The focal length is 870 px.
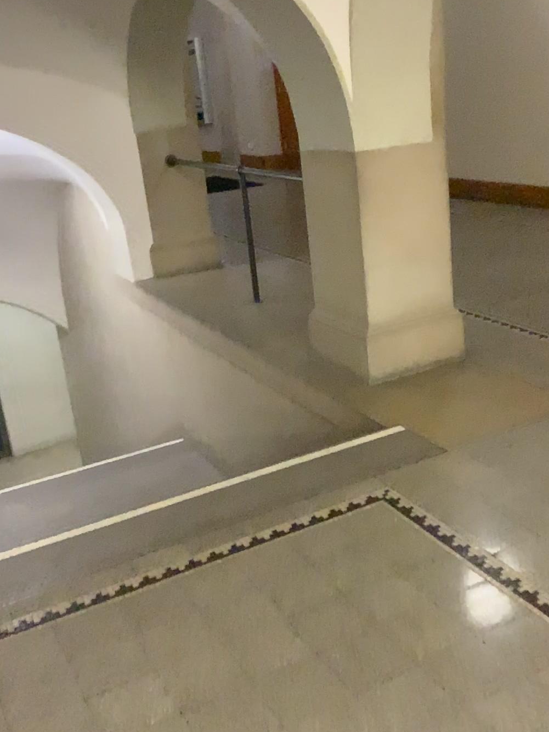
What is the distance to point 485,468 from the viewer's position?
11.0ft

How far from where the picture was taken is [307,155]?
438 centimetres

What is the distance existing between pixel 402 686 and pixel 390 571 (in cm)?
53

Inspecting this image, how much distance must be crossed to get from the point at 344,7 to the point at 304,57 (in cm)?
30

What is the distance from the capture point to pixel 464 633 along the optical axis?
243 centimetres

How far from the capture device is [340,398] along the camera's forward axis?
4345mm

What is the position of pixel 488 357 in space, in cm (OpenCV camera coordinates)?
(112, -4, 450)

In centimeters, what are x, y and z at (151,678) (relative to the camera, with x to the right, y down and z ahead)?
(-34, 86, 243)

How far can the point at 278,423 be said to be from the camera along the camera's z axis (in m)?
4.85

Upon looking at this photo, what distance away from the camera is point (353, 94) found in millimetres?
3973

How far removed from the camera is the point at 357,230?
4186 mm

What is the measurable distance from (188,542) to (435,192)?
7.34 ft

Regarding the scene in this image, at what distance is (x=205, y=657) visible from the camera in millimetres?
2482

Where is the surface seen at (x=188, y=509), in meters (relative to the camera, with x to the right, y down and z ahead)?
(-0.33, 0.55, 3.35)

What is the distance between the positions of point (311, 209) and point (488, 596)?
2.49 meters

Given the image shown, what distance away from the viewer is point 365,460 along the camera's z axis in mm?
3551
